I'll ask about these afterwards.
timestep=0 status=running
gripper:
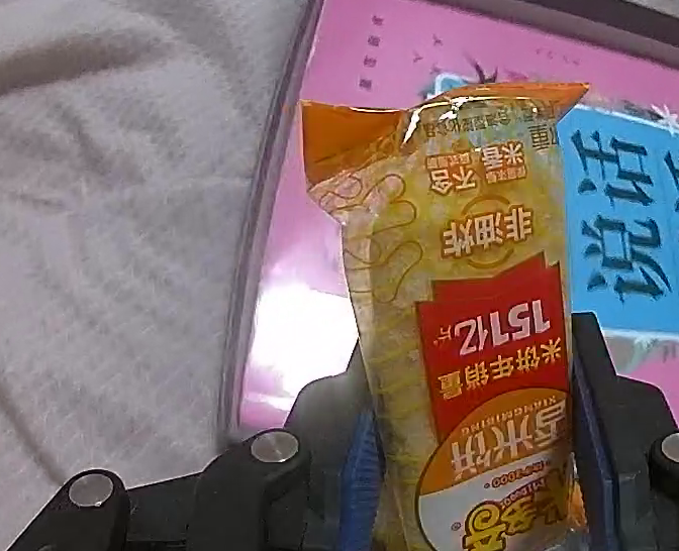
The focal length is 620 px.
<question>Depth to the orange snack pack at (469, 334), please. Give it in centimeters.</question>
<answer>9.5 centimeters</answer>
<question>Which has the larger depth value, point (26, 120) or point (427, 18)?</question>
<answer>Point (427, 18)</answer>
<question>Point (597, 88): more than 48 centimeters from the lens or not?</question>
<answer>No</answer>
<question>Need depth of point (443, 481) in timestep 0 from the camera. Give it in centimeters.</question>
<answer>9.9 centimeters</answer>
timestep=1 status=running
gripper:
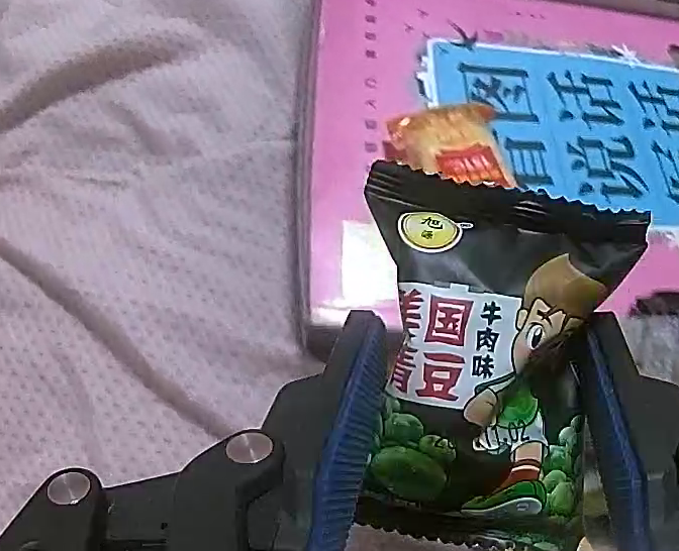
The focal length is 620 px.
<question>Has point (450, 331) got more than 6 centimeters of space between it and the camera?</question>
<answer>Yes</answer>
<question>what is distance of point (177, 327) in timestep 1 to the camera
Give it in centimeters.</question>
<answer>20.9 centimeters</answer>
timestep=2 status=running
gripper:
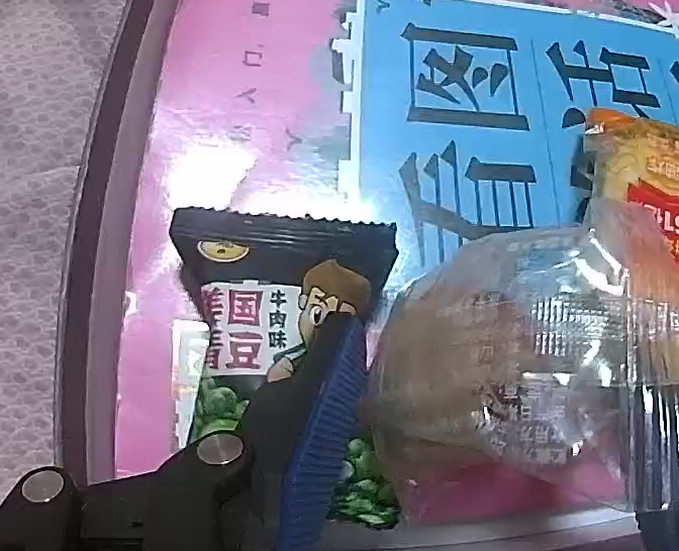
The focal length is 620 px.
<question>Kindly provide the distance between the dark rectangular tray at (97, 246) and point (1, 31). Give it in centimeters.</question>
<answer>8.8 centimeters</answer>
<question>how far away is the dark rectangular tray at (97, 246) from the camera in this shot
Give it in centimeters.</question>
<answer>13.4 centimeters</answer>
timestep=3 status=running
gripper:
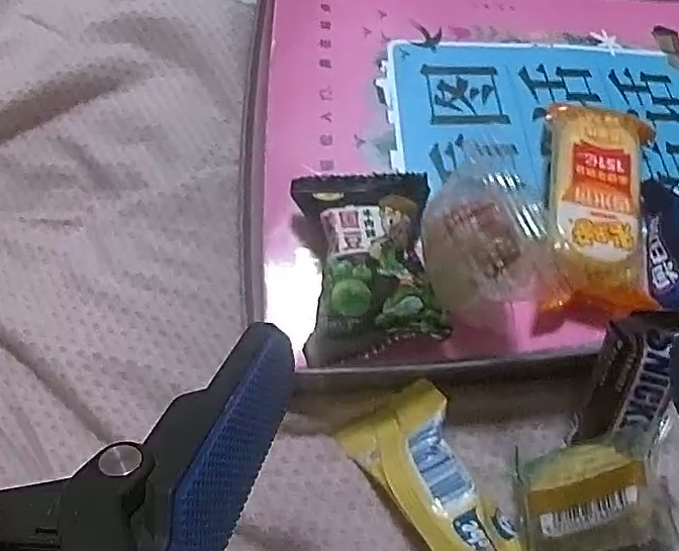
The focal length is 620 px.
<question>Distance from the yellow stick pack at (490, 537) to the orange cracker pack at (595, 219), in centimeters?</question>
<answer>12.2 centimeters</answer>
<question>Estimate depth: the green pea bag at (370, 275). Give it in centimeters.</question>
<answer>20.5 centimeters</answer>
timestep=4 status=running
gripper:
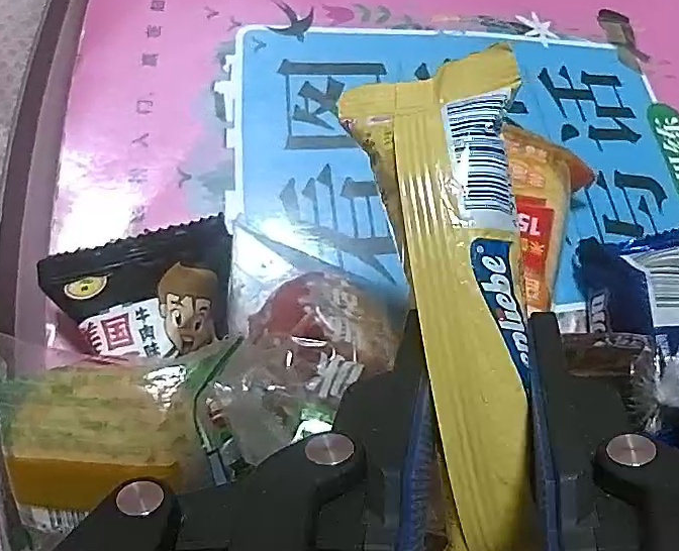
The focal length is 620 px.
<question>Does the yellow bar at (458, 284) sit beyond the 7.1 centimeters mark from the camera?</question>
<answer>Yes</answer>
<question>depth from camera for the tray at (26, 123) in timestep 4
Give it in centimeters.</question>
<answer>15.7 centimeters</answer>
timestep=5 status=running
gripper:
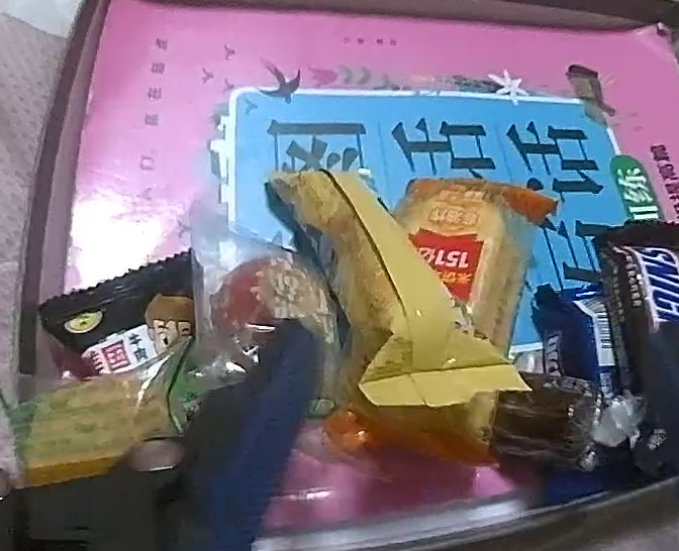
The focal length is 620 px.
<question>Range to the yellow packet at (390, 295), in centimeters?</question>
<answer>15.8 centimeters</answer>
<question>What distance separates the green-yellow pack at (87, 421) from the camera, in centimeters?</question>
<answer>13.2 centimeters</answer>
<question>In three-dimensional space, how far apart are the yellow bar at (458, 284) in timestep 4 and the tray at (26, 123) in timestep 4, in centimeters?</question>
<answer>12.8 centimeters</answer>
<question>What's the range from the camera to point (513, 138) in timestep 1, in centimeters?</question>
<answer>28.2 centimeters</answer>
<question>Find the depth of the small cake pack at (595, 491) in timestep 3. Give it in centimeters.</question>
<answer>16.8 centimeters</answer>
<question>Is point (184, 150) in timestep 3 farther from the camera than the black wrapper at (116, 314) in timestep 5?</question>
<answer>Yes</answer>
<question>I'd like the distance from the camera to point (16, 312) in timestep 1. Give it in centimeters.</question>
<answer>21.6 centimeters</answer>
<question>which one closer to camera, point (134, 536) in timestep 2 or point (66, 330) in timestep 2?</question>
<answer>Point (134, 536) in timestep 2</answer>
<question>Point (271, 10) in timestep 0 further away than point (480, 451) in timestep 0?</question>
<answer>Yes</answer>
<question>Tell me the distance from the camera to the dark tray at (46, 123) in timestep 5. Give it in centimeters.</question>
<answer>18.5 centimeters</answer>
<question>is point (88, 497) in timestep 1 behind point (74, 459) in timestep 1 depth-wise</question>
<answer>No</answer>
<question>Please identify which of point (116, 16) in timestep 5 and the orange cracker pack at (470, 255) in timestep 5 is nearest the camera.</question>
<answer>The orange cracker pack at (470, 255) in timestep 5</answer>
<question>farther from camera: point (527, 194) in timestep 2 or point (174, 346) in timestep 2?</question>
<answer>Point (527, 194) in timestep 2</answer>
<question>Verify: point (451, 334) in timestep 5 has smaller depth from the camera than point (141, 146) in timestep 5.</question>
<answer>Yes</answer>
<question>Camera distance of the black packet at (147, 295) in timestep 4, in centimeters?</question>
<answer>14.3 centimeters</answer>
